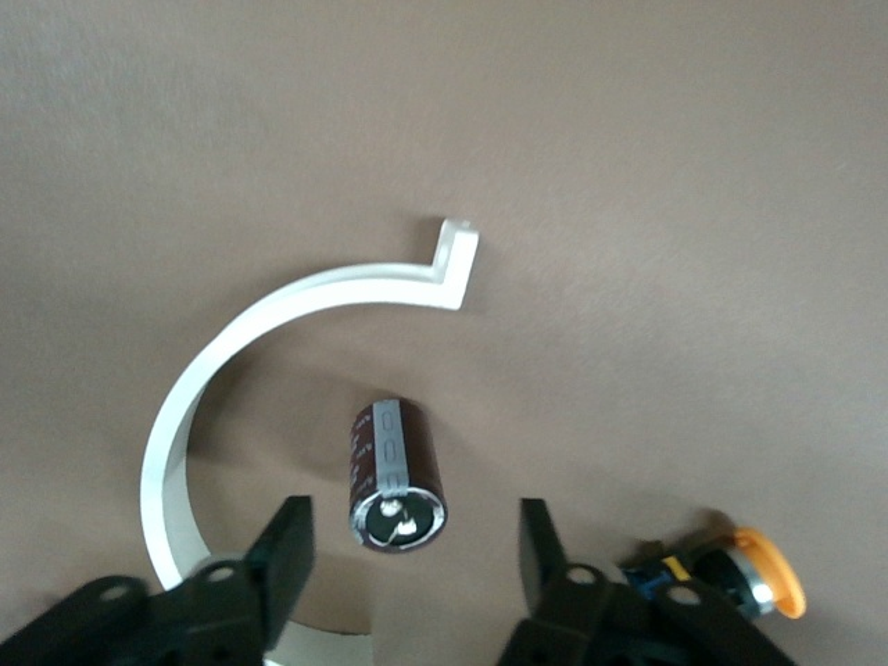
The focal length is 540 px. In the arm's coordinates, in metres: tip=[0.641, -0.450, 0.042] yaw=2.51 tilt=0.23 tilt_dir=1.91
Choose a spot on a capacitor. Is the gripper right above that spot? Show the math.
Capacitor: pixel (396, 473)
Where the gripper would land: (414, 542)
Gap right in the picture ≈ -0.005 m
Gap up in the picture ≈ 0.025 m
Picture right, in the arm's axes = (cos(yaw), sin(yaw)) = (cos(2.51), sin(2.51)) = (-0.807, 0.590)
Picture up, in the arm's axes = (-sin(yaw), cos(yaw)) = (-0.590, -0.807)
Move = gap right · picture right + gap up · picture up = -0.005 · (-0.807, 0.590) + 0.025 · (-0.590, -0.807) = (-0.011, -0.023) m
Goal = tip + move = (0.641, -0.450) + (-0.011, -0.023) = (0.630, -0.473) m
Length of the move = √((-0.011)² + (-0.023)²) = 0.025 m
Lined up (within 0.02 m)? 0.025 ≥ 0.02, so no
